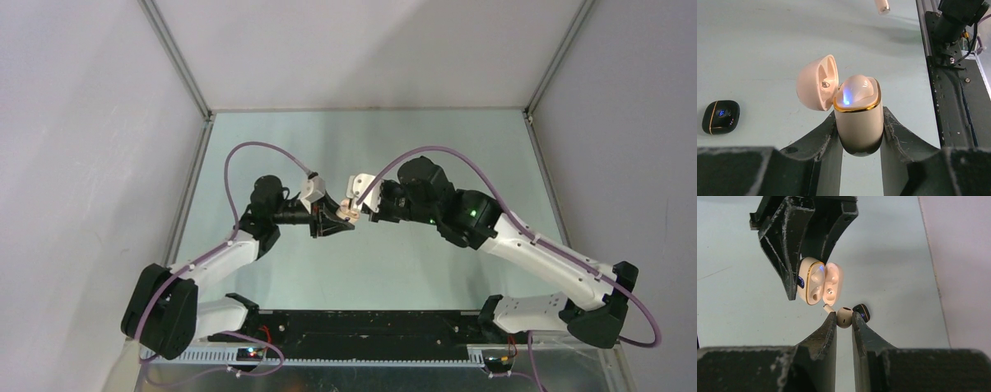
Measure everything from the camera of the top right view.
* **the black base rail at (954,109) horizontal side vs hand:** right
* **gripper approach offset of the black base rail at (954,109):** 13.8 centimetres
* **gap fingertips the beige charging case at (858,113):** 6.1 centimetres
